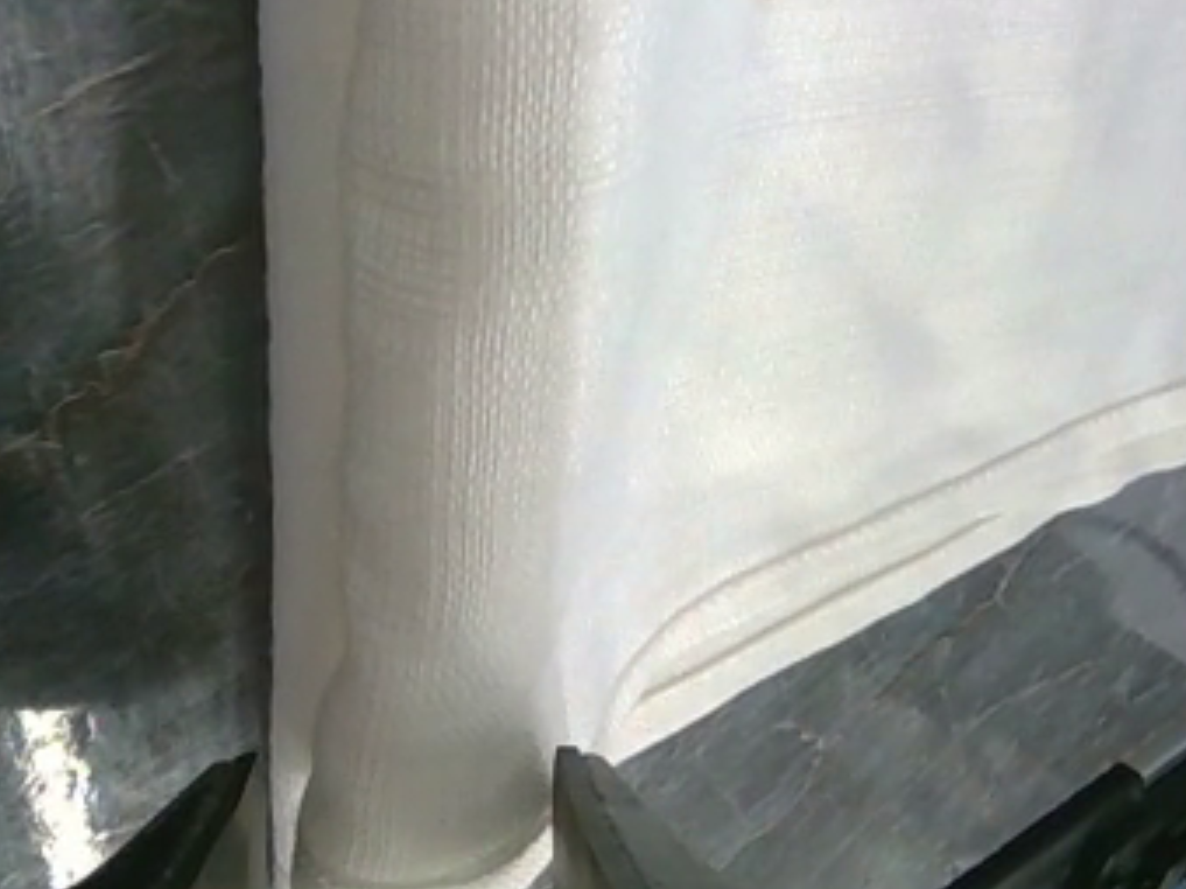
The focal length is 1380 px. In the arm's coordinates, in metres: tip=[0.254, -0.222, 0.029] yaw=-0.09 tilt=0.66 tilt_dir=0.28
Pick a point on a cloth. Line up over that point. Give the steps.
Cloth: at (806, 166)
Where the gripper would land: (402, 781)
Error right in the picture ≈ 0.070 m
Error up in the picture ≈ 0.048 m
Picture right, in the arm's axes = (cos(yaw), sin(yaw)) = (cos(-0.09), sin(-0.09)) = (0.996, -0.090)
Picture up, in the arm's axes = (-sin(yaw), cos(yaw)) = (0.090, 0.996)
Move = error right × picture right + error up × picture up = 0.070 × (0.996, -0.090) + 0.048 × (0.090, 0.996) = (0.074, 0.042) m
New position = tip + move = (0.254, -0.222) + (0.074, 0.042) = (0.328, -0.180) m
Length of the move = √(0.074² + 0.042²) = 0.085 m
Lined up before moving (within 0.02 m)? 0.085 ≥ 0.02, so no
